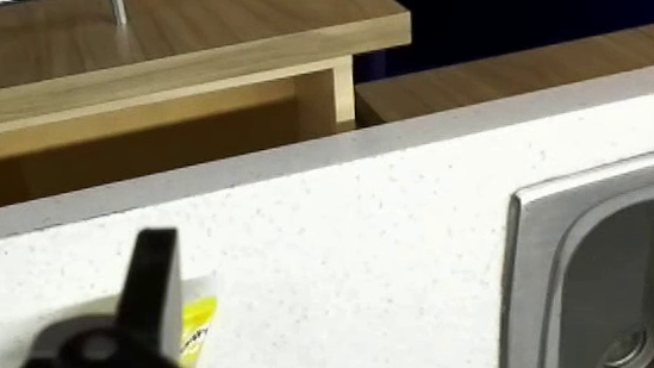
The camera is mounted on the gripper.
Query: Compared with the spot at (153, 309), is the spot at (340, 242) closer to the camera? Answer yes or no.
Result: No
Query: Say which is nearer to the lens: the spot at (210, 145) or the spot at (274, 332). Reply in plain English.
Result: That would be the spot at (274, 332).
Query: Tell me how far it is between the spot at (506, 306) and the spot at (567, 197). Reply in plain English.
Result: 8.5 centimetres
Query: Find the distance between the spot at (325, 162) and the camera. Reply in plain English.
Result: The camera is 50.0 centimetres from the spot at (325, 162).
